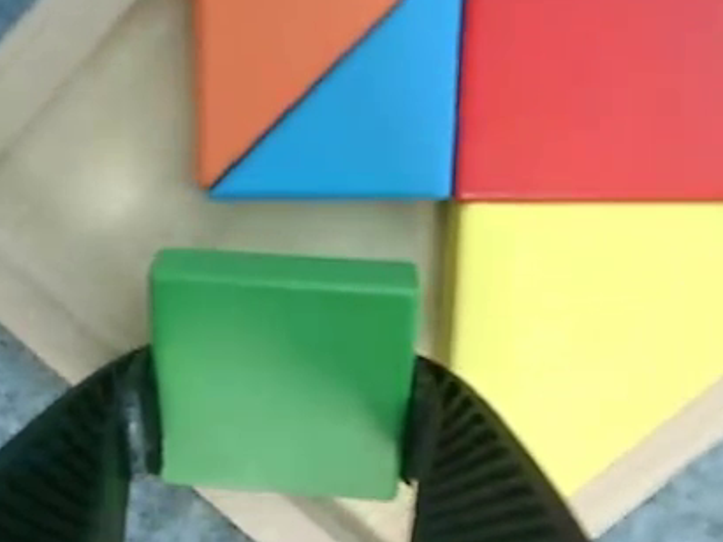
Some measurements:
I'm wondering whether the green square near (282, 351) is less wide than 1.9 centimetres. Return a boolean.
False
